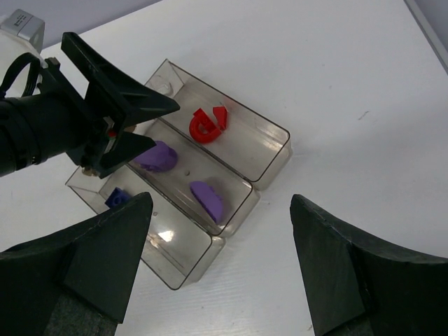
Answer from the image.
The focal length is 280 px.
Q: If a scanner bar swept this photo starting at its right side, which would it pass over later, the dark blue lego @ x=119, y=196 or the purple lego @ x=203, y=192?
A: the dark blue lego
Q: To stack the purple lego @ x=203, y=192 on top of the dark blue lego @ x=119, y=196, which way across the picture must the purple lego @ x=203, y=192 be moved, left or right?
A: left
